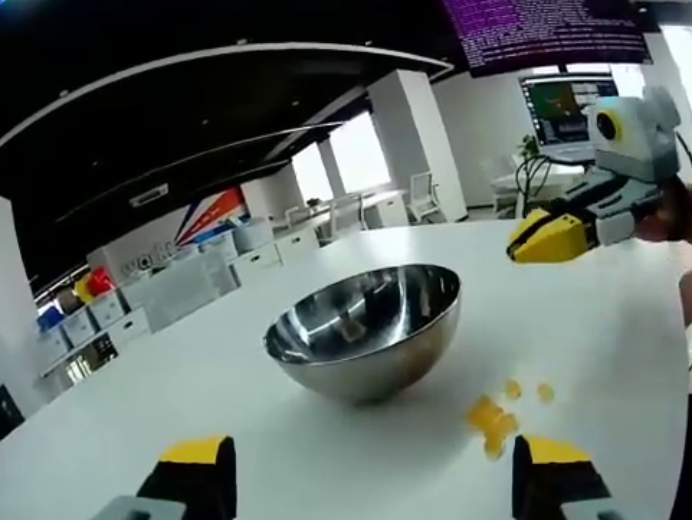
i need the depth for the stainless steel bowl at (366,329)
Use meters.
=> 0.338
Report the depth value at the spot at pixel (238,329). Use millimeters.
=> 652
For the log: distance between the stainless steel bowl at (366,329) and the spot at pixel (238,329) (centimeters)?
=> 42.1
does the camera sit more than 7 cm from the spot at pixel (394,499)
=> yes
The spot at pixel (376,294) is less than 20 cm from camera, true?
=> no
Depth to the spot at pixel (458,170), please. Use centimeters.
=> 465.8
